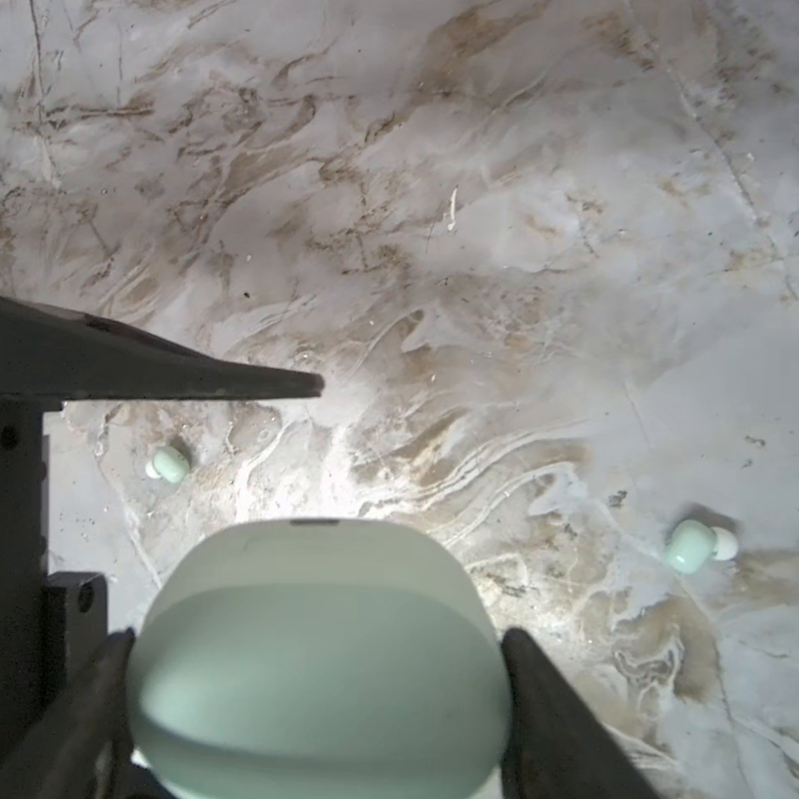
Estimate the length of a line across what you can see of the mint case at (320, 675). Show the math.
Real size ≈ 5.7 cm
Opposite edges: (127, 675), (507, 675)
Size in the image = 507 - 127 = 380 px
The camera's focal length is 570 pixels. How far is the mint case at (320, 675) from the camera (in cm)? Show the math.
Distance from the camera = focal length × real size / size in the image = 570 × 5.7 / 380 = 8.6 cm
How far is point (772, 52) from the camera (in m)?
0.228
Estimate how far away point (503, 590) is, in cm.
27.8
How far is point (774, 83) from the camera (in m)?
0.228
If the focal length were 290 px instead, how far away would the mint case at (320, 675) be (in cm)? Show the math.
Distance from the camera = focal length × real size / size in the image = 290 × 5.7 / 380 = 4.3 cm
